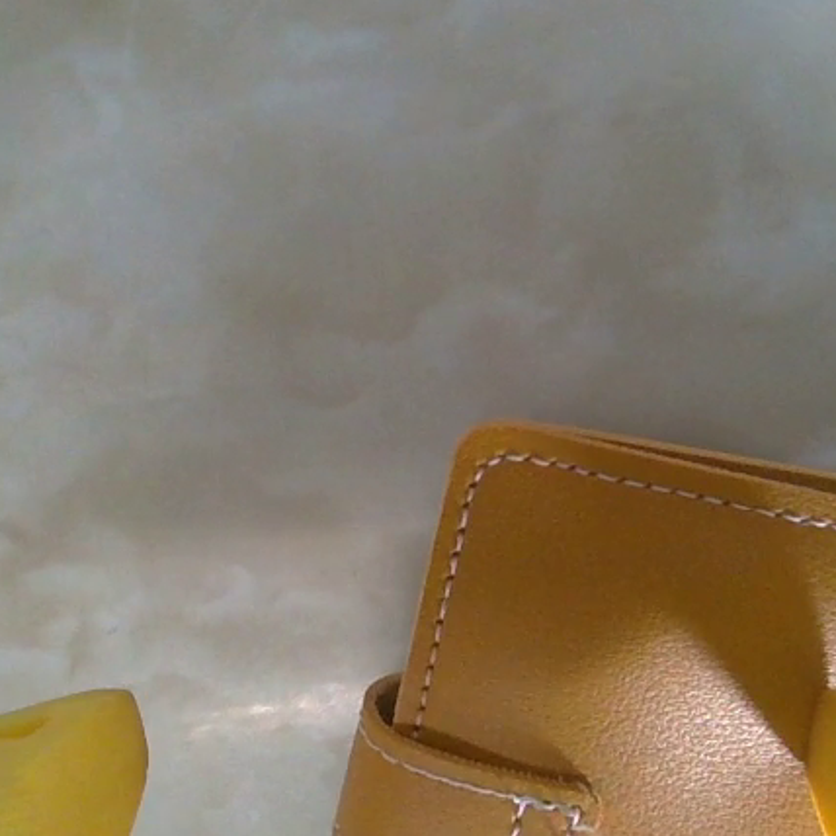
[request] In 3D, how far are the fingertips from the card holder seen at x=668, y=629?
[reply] About 1.0 inches
